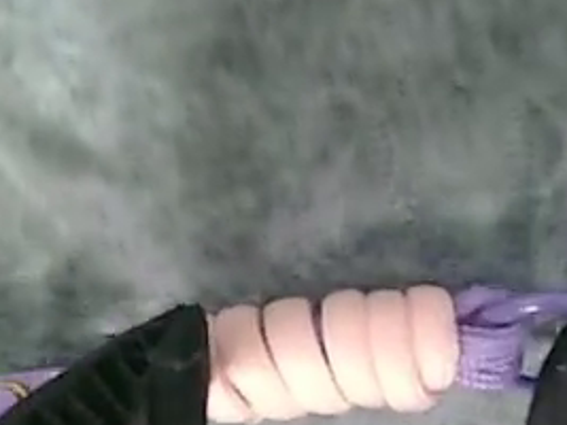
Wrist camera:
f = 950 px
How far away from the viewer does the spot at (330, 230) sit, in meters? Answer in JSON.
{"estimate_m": 0.124}
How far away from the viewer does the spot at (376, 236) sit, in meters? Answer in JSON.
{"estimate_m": 0.125}
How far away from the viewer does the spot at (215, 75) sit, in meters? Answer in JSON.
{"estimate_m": 0.115}
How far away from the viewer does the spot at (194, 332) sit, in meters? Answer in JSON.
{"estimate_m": 0.120}
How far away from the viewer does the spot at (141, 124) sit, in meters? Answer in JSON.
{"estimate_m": 0.118}
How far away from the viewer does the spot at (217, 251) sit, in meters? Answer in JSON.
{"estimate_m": 0.126}
